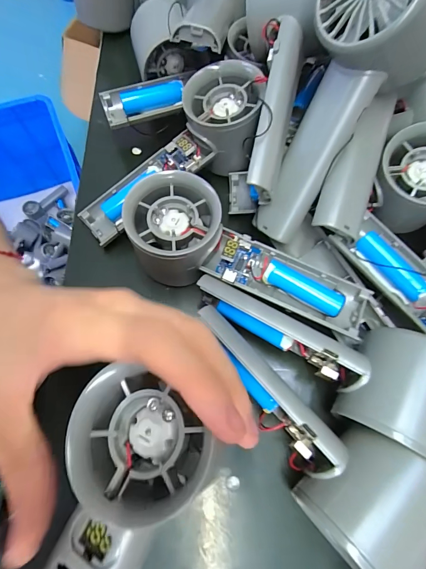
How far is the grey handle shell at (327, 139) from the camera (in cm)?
19.7
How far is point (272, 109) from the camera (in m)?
0.188
